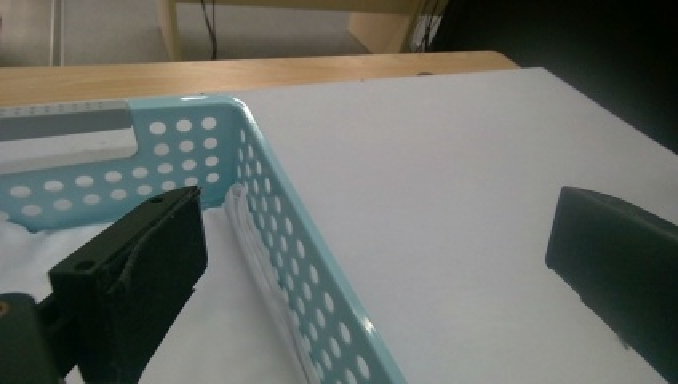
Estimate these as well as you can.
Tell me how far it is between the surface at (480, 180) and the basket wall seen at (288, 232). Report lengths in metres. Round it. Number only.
0.25
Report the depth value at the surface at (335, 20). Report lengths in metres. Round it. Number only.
2.37
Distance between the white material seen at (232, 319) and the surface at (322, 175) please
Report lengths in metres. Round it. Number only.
0.15
